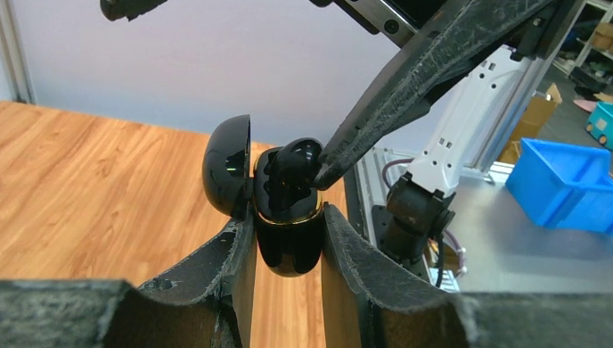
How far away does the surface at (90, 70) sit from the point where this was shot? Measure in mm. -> Approximately 774 millimeters
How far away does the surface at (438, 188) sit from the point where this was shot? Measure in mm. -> Approximately 517 millimeters
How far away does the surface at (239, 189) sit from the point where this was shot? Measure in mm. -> Approximately 112 millimeters
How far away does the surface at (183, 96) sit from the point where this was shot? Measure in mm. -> Approximately 807 millimeters
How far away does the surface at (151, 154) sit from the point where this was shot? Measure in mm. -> Approximately 708 millimeters
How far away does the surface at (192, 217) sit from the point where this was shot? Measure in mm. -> Approximately 604 millimeters
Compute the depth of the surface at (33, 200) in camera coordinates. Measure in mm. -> Approximately 566 millimeters
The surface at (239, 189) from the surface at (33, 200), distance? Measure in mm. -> Approximately 603 millimeters
